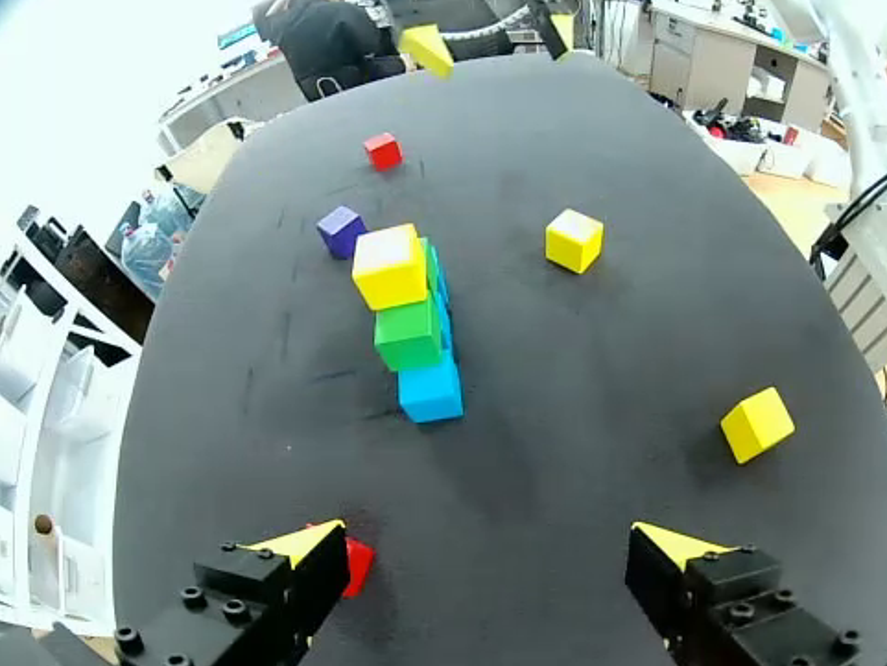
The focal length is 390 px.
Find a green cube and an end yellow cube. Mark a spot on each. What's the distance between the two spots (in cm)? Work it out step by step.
Green cube: at (408, 340), depth ≈ 18.9 cm
End yellow cube: at (388, 257), depth ≈ 17.3 cm
Difference across the image ≈ 3.9 cm
Depth difference = 18.9 - 17.3 = 1.6 cm
Total distance = √(difference across the image² + depth difference²) = √(3.9² + 1.6²) = 4.2 cm
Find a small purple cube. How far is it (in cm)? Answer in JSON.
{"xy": [340, 229], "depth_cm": 28.0}
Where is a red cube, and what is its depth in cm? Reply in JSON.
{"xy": [384, 152], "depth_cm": 34.8}
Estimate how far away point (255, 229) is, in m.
0.355
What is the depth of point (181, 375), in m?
0.275
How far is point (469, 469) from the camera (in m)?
0.215
